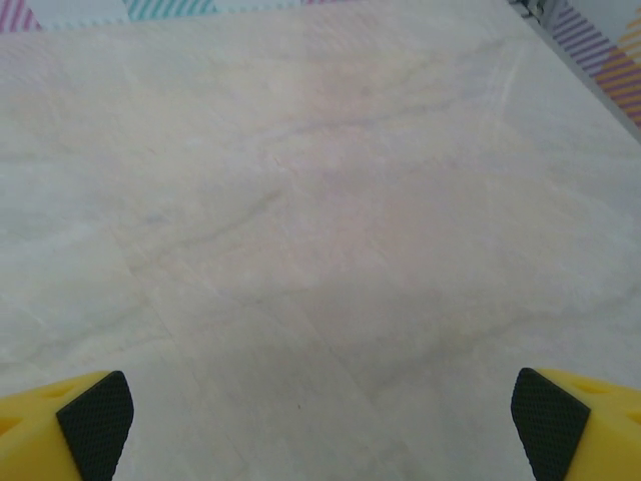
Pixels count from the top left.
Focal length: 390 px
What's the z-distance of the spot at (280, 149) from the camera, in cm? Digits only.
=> 26.3
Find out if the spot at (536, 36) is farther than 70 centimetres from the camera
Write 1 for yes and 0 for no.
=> 0
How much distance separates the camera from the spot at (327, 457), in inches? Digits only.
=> 6.2
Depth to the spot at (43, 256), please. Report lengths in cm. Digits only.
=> 21.6
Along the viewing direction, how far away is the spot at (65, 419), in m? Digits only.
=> 0.071
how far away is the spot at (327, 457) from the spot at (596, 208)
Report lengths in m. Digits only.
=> 0.205
